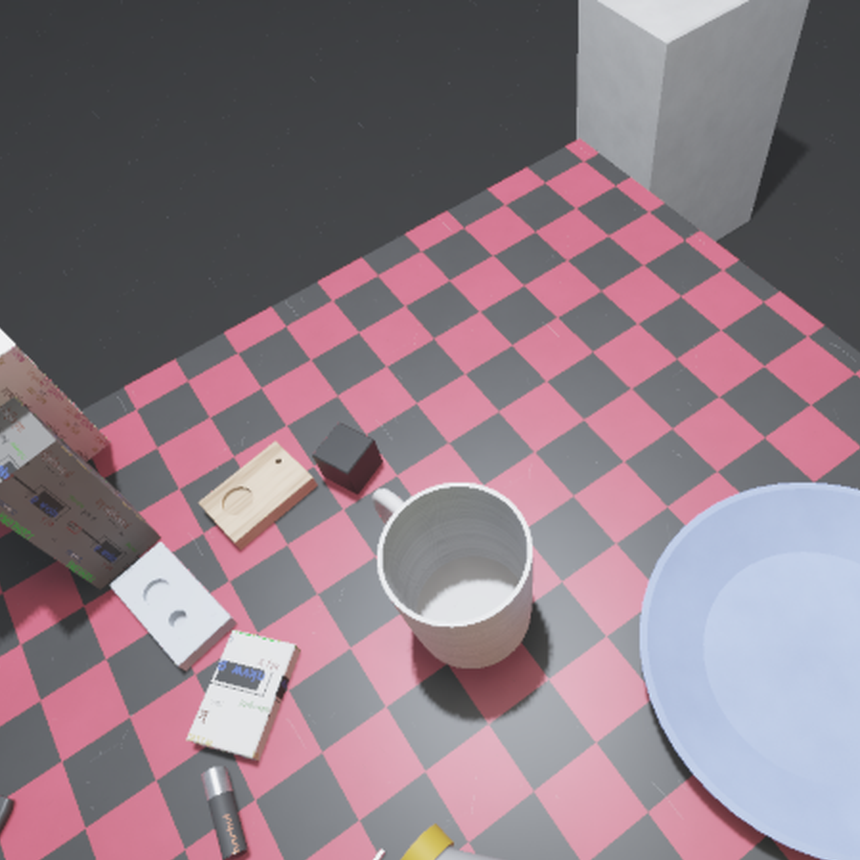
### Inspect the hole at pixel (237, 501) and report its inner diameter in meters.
Around 0.023 metres

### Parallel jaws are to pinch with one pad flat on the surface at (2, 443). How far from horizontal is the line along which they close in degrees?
Around 90°

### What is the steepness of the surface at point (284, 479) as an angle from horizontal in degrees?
Around 0°

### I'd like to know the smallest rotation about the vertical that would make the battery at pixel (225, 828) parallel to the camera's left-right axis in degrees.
Around 67°

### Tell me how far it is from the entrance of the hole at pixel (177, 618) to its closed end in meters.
Around 0.009 metres

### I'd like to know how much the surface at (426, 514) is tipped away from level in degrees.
Around 89°

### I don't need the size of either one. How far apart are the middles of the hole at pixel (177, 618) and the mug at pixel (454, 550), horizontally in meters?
Around 0.195 metres

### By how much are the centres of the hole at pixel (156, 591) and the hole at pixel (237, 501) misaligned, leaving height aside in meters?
Around 0.081 metres

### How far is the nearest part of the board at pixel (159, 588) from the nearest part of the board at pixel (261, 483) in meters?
Around 0.034 metres

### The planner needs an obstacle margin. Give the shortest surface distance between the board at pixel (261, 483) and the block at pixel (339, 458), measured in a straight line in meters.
Around 0.007 metres

